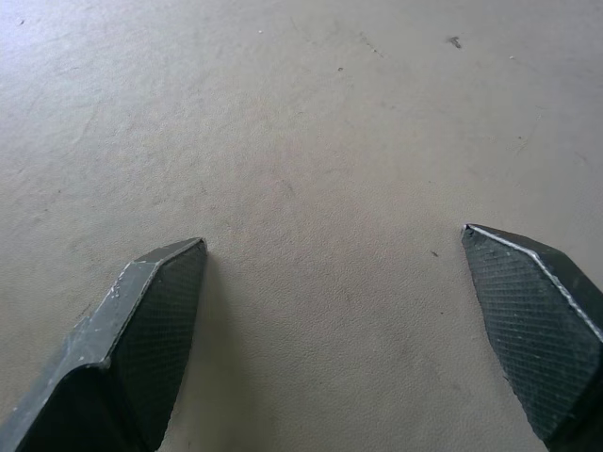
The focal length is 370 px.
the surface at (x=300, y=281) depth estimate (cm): 10.1
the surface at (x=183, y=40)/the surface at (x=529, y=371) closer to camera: surface at (x=529, y=371)
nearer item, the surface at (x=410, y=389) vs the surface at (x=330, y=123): surface at (x=410, y=389)
